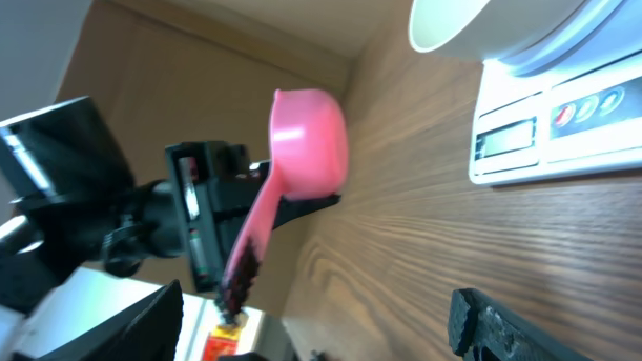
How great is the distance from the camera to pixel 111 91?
88.8cm

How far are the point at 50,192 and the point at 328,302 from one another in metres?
0.480

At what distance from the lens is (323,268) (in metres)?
0.698

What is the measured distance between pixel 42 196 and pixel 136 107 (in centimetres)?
75.0

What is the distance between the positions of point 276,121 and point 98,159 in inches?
5.29

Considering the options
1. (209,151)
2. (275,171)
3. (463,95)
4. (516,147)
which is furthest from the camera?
(463,95)

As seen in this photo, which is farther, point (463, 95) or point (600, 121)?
point (463, 95)

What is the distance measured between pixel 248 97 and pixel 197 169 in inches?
30.32

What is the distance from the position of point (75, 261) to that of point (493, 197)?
340mm

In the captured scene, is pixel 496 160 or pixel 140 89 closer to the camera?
pixel 496 160

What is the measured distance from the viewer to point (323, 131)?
0.650ft

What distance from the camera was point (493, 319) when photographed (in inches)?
3.01

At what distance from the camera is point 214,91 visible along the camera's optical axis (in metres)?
0.940

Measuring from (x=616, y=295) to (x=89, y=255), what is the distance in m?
0.338

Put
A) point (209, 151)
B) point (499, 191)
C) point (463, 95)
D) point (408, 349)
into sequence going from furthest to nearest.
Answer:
1. point (463, 95)
2. point (408, 349)
3. point (499, 191)
4. point (209, 151)

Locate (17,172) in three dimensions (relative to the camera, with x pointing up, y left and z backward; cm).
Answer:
(0.6, 20.6, -22.9)

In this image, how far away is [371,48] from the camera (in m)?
0.854

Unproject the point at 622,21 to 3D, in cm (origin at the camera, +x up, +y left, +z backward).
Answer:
(9.3, -17.6, -19.6)

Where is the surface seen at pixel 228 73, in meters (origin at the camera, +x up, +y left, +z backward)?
(0.301, 0.259, -0.953)

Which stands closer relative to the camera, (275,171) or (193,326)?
(275,171)

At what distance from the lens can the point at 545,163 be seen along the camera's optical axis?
0.228 metres

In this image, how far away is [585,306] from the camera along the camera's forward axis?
0.634 feet

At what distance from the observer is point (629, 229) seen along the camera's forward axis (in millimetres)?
183
